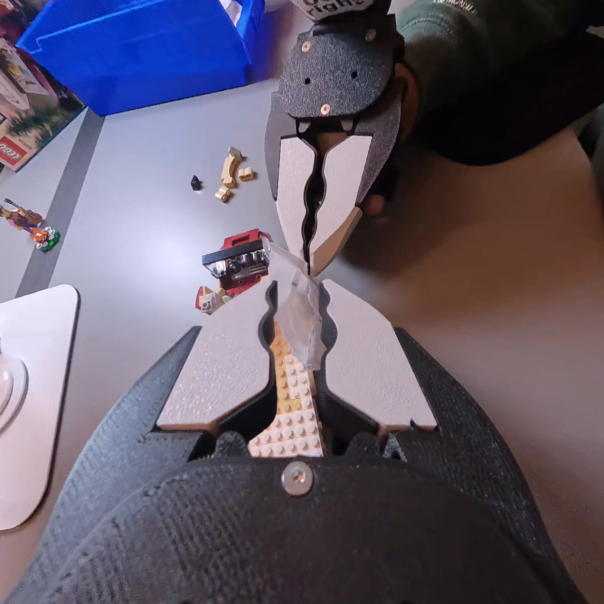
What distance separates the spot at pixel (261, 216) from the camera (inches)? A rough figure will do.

11 inches.

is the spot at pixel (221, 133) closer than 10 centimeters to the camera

no

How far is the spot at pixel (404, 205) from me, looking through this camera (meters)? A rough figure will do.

0.24 meters.

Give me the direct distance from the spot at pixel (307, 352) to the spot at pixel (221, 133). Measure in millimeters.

The distance is about 332 millimeters.

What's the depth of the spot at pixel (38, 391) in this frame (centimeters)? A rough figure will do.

Close to 25 centimeters.

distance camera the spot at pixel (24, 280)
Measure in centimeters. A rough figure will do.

Its depth is about 32 centimeters.

